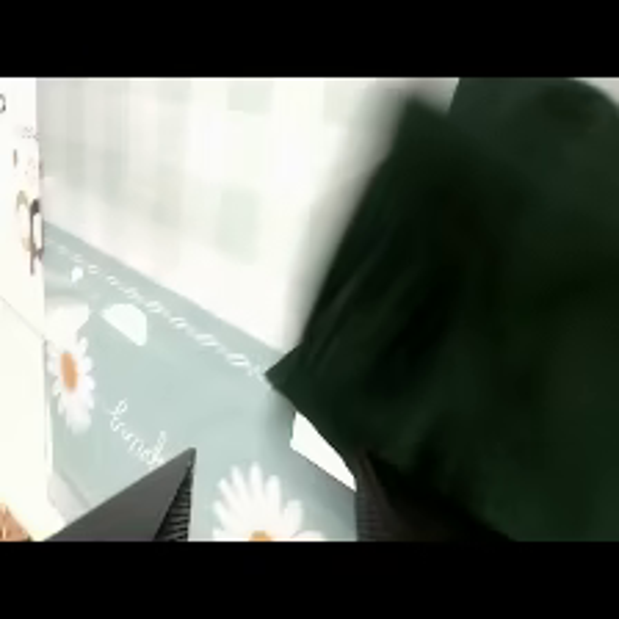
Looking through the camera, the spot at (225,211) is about 37.0 centimeters away.
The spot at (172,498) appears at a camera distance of 16.2 centimeters.
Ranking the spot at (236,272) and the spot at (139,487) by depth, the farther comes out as the spot at (236,272).
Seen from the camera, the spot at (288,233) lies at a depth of 32.4 centimeters.
